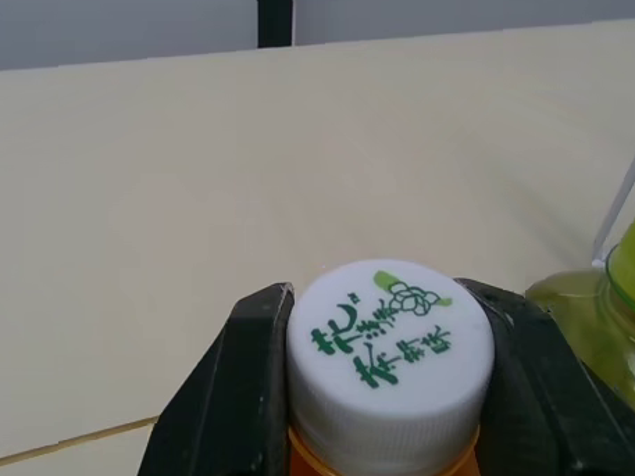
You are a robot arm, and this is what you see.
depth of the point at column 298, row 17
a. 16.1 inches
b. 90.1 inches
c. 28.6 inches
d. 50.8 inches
c
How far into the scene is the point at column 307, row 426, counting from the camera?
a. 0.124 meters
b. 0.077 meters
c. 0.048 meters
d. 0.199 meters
b
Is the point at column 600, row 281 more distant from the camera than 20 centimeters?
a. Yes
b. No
b
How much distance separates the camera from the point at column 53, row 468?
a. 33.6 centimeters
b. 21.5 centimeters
b
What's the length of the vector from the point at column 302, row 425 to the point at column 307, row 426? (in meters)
0.001 meters
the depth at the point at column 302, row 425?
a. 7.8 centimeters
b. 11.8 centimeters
a
